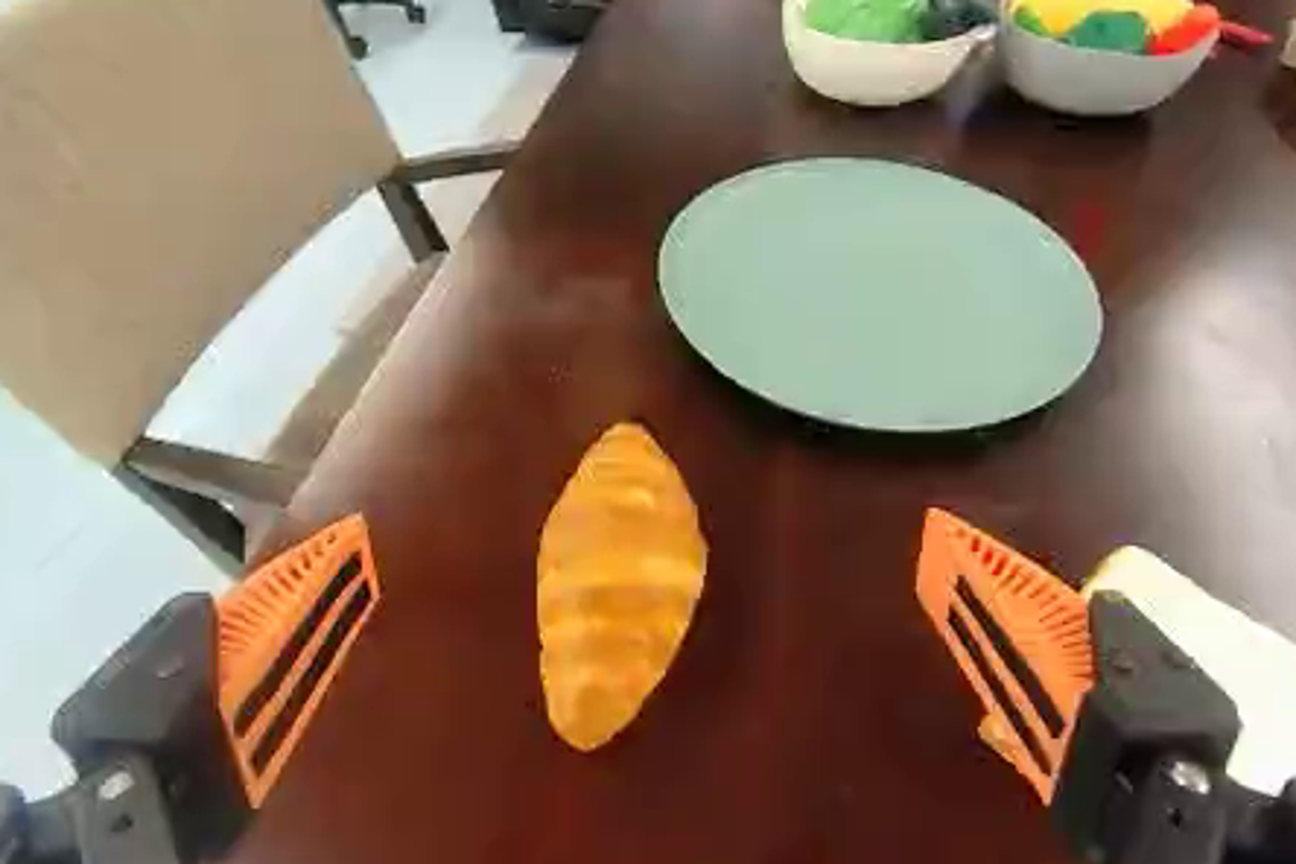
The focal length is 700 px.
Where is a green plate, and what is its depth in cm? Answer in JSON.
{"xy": [880, 296], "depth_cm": 41.7}
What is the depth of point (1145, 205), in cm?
48.2
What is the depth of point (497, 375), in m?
0.39
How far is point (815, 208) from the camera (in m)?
0.47
